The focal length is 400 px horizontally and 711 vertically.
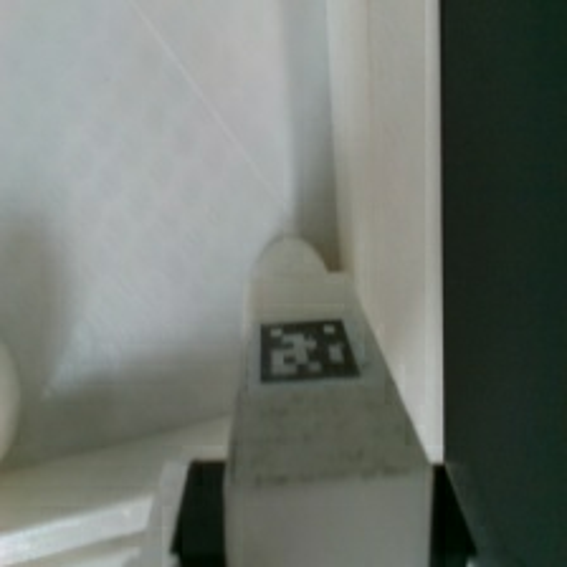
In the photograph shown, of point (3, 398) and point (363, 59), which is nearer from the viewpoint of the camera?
point (363, 59)

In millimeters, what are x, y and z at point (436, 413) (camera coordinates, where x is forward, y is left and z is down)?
(130, -48, 25)

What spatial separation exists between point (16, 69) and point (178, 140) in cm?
5.2

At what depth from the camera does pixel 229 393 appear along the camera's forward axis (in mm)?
150

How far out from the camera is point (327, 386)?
0.242 ft

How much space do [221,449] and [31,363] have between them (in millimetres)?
71

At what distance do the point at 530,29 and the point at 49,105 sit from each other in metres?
0.164

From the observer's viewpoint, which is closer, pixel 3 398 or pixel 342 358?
pixel 342 358

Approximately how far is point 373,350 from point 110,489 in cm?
9.6

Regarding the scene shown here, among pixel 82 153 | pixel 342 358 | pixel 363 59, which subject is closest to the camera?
pixel 342 358

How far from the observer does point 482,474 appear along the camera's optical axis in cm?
16.5

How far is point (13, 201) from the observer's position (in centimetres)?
13.5

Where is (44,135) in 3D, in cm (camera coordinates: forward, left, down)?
(13.3, 8.0, -2.7)

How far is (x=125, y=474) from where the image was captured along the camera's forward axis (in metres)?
0.136

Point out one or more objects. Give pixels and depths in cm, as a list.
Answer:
- leg (307, 355): 8.1 cm

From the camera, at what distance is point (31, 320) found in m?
0.141

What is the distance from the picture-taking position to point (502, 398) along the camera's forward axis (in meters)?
0.161

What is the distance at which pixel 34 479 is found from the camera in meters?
0.142
